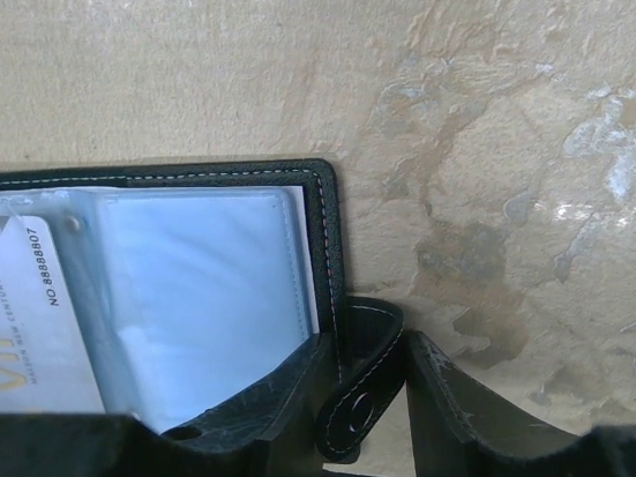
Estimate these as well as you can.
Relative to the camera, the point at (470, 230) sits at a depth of one hundred thirty-two millimetres.
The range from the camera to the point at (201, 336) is one hundred fifty-two millimetres.
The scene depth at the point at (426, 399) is eighty-nine millimetres.
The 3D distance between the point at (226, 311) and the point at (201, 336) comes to thirteen millimetres.
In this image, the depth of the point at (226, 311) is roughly one hundred forty-six millimetres.
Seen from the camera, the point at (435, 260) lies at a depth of one hundred thirty-seven millimetres.
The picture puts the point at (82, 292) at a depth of one hundred fifty-four millimetres.
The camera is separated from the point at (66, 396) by one hundred seventy-one millimetres.
